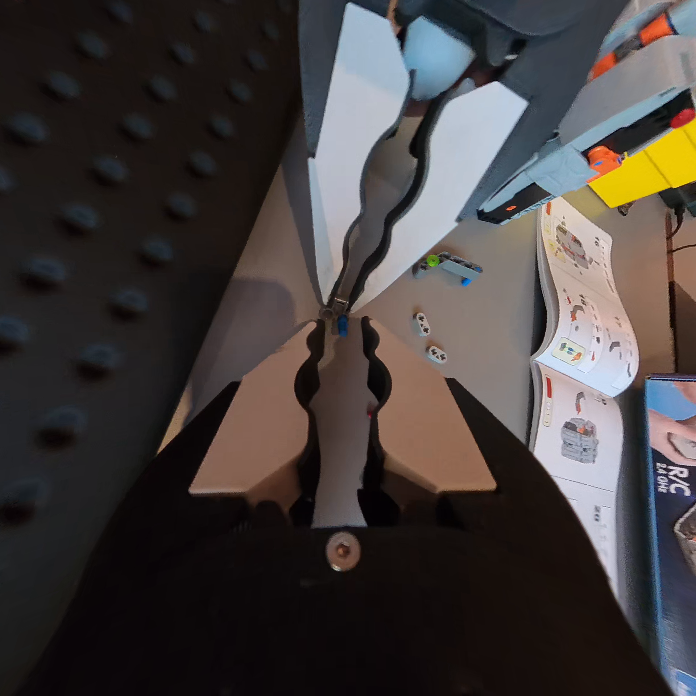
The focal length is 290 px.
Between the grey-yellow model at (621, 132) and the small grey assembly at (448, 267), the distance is 0.107 meters.
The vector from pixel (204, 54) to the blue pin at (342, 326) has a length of 0.134 meters.
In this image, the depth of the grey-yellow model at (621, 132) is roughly 0.155 meters.
